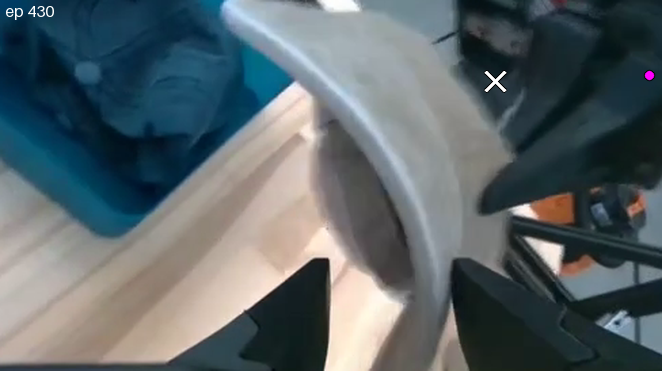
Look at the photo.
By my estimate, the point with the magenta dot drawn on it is 14.8 cm from the camera.
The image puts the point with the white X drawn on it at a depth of 22.0 cm.
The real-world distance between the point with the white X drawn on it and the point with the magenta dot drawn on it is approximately 7.8 cm.
